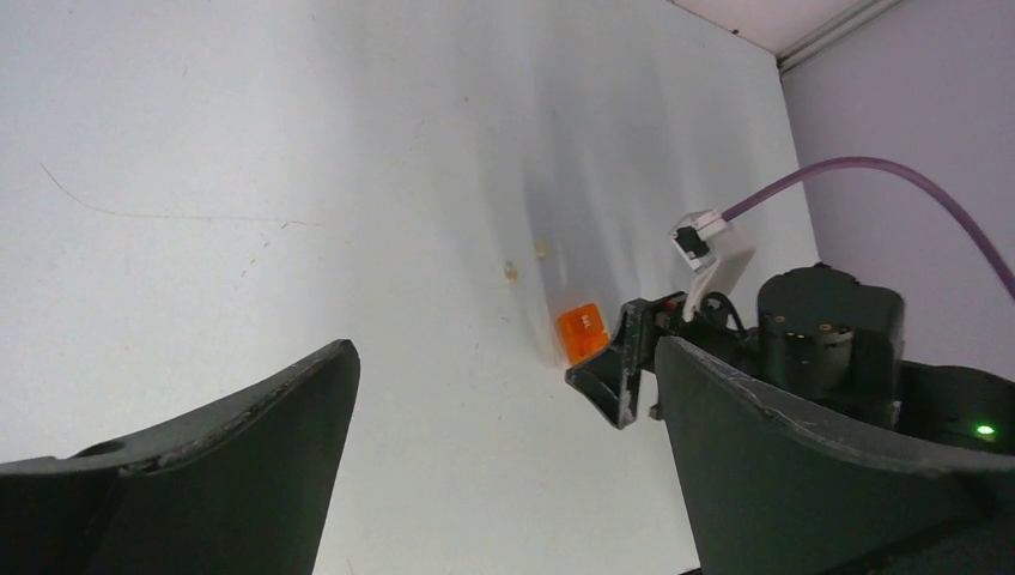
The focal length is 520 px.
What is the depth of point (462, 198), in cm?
46.0
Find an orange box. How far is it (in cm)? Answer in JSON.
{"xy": [579, 322], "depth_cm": 46.8}
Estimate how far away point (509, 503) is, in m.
0.414
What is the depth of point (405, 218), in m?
0.426
